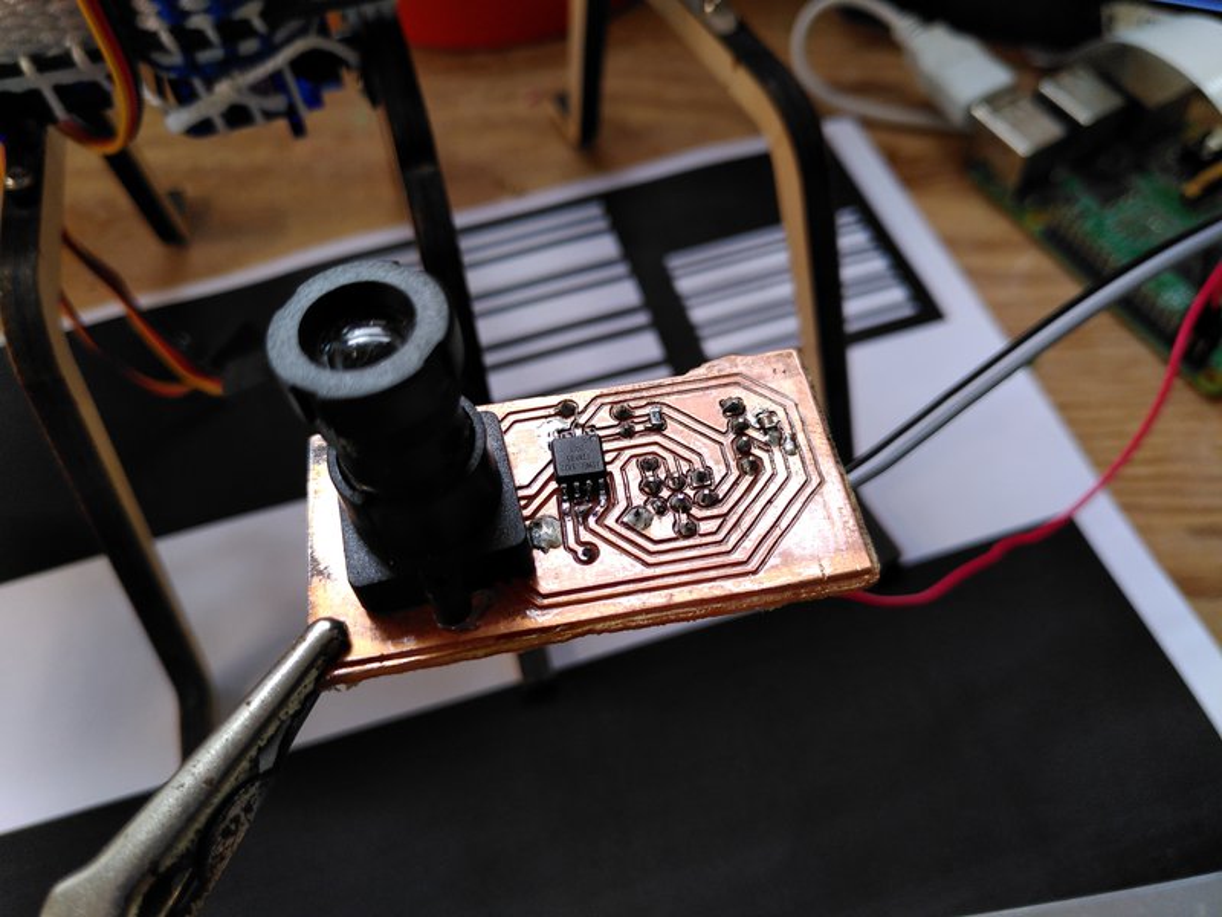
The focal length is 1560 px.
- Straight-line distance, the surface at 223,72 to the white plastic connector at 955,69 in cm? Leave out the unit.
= 13.5
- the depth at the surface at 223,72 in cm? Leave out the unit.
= 21.1
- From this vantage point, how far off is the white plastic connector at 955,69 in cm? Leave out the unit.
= 28.0
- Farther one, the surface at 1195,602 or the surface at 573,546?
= surface at 1195,602
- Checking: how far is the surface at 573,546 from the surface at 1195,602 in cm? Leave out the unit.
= 10.8
